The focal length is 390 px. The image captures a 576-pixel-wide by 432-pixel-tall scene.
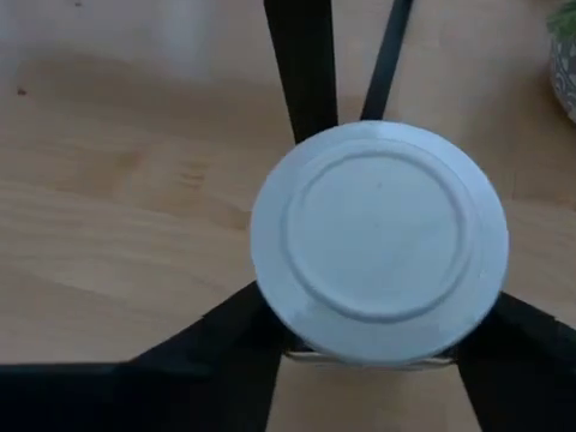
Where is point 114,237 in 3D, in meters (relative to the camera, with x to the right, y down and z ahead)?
(-0.083, 0.010, 0.197)

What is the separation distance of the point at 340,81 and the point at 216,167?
0.084 meters

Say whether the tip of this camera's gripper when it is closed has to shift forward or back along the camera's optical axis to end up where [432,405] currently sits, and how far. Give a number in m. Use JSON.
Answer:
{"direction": "forward", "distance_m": 0.041}

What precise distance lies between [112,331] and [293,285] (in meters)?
0.139

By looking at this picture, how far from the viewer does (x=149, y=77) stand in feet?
0.772

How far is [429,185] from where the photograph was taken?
0.069 metres

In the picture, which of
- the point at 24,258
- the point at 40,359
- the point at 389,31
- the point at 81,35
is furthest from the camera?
the point at 81,35

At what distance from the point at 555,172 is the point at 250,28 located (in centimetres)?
19.2

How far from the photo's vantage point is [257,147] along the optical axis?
207 millimetres

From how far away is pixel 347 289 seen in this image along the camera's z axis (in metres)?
0.066

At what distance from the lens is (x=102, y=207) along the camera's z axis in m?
0.204

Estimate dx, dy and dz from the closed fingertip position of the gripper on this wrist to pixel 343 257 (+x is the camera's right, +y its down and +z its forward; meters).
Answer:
(-0.012, -0.012, -0.040)

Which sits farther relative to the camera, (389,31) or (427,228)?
(389,31)

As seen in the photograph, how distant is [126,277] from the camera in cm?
18.8

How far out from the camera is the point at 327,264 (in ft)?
0.223

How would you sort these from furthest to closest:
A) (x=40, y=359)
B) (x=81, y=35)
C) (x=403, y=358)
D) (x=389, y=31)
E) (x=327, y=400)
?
1. (x=81, y=35)
2. (x=389, y=31)
3. (x=40, y=359)
4. (x=327, y=400)
5. (x=403, y=358)

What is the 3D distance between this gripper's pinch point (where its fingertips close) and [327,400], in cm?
7.3

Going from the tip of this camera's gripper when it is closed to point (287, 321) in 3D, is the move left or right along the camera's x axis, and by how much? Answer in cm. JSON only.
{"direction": "left", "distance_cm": 2.1}

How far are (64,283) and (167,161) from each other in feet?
0.248

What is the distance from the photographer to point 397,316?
64 millimetres

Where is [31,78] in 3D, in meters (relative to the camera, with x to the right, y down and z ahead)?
(-0.152, -0.082, 0.246)

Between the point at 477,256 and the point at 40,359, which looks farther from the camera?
the point at 40,359

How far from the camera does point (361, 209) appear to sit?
0.228ft

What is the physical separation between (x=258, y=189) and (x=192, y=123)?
0.187 feet

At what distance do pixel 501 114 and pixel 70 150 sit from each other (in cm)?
23.2

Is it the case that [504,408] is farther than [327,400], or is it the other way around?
[327,400]

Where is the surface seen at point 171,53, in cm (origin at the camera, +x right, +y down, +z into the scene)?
(-7.0, -9.8, 24.1)
